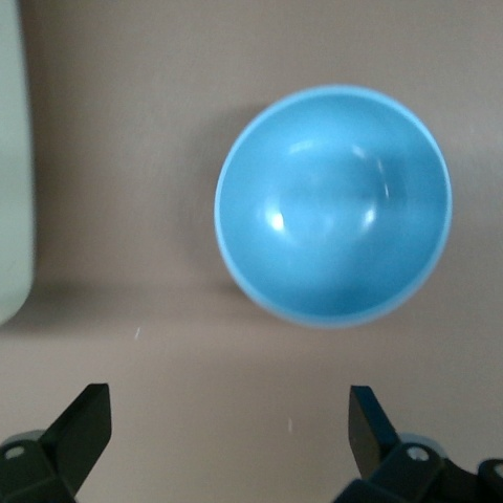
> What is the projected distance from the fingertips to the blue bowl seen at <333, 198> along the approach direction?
0.105 meters
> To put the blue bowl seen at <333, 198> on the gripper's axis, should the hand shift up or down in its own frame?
up
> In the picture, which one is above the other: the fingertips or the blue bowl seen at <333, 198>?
the blue bowl seen at <333, 198>
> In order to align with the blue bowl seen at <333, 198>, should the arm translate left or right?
right
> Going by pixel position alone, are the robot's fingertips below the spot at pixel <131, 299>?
yes
